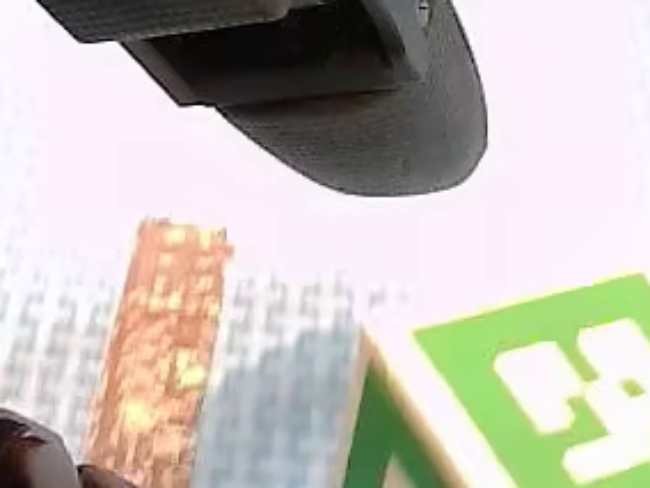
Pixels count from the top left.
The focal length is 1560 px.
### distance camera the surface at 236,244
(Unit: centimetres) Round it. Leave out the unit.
20

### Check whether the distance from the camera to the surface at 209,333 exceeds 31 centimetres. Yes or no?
No

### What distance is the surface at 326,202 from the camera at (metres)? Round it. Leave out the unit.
0.21

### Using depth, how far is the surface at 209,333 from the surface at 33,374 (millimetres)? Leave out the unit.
21

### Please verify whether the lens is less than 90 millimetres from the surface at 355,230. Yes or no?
No

